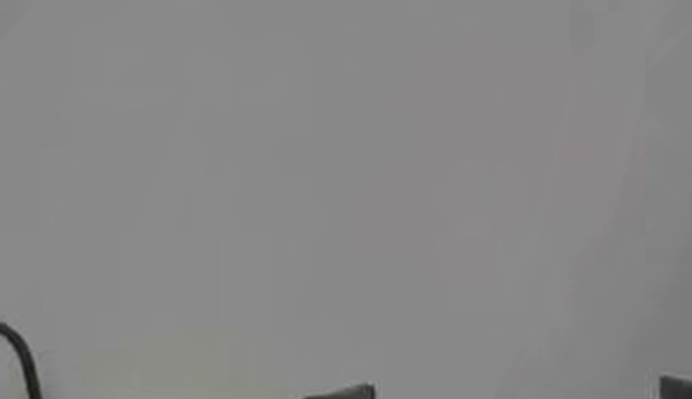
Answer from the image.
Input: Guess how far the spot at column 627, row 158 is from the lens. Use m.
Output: 0.537 metres
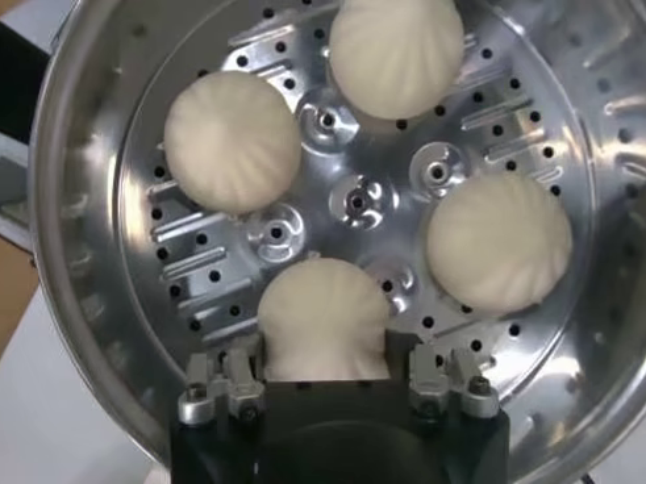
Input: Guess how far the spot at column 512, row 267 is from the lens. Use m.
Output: 0.212 metres
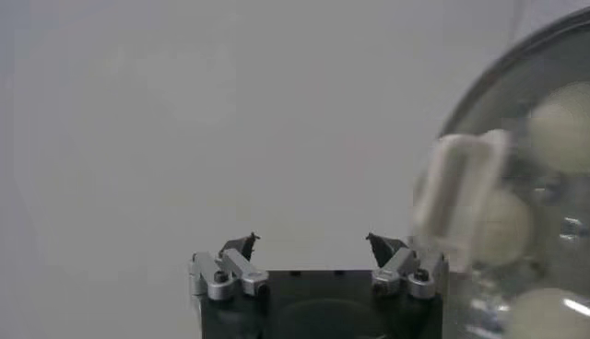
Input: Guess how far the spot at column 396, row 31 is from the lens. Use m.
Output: 0.604 metres
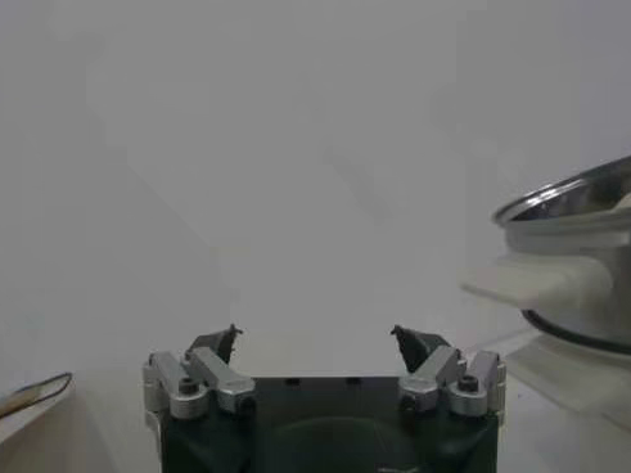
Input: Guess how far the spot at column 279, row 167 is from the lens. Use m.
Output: 0.589 metres
